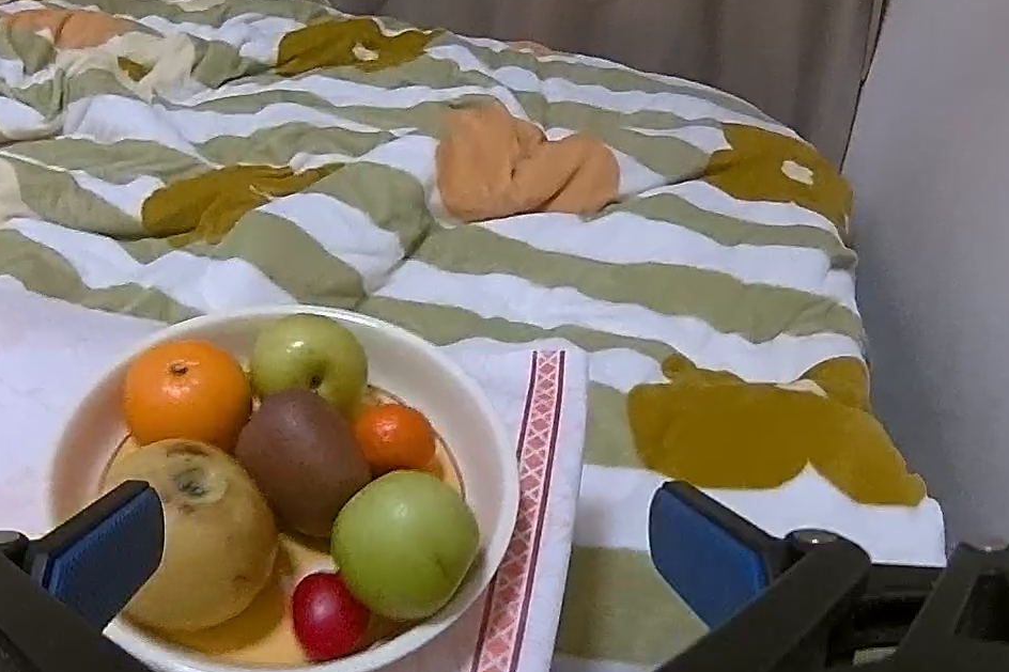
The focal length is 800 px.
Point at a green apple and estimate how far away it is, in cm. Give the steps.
Position in the image: (403, 543)
Edges: (351, 498), (457, 586)
Size in the image = √((457 − 351)² + (586 − 498)²) = 138 px
Real size ≈ 4.9 cm
Depth = focal length × real size ÷ size in the image = 800 × 4.9 ÷ 138 = 28.4 cm
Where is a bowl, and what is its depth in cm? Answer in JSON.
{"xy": [409, 370], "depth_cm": 38.2}
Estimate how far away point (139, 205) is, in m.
0.84
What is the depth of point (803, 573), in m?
0.08
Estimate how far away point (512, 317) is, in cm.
74.6
